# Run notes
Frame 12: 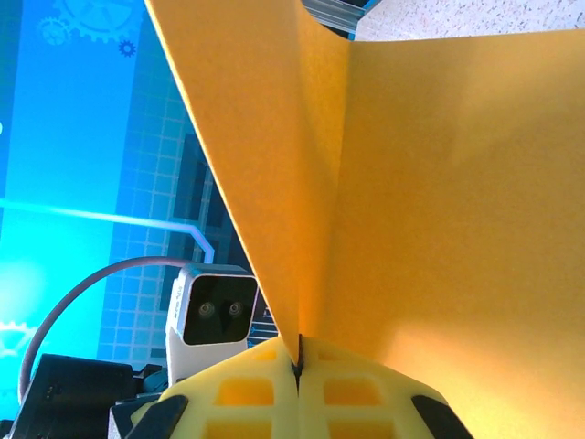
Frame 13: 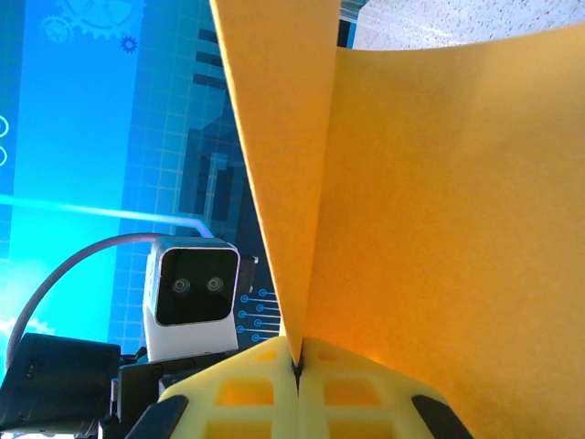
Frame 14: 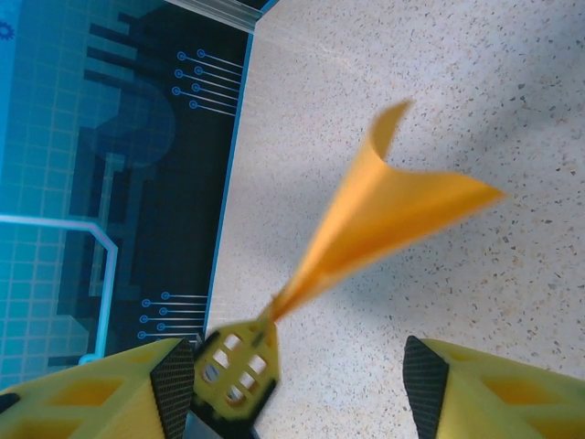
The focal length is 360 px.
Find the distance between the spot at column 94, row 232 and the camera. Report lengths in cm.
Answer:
about 72.9cm
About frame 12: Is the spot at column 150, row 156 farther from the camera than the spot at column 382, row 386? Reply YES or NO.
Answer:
YES
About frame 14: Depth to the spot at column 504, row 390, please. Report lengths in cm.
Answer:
about 7.0cm
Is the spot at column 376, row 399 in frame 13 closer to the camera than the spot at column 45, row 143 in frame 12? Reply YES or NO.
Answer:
YES
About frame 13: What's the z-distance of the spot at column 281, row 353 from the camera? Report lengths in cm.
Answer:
about 7.9cm
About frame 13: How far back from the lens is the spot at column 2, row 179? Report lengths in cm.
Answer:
about 65.4cm
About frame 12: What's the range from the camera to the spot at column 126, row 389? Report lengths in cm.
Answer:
about 24.1cm
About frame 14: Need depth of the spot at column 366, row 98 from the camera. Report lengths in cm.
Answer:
about 39.2cm
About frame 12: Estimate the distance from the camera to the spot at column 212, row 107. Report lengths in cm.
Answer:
about 6.6cm
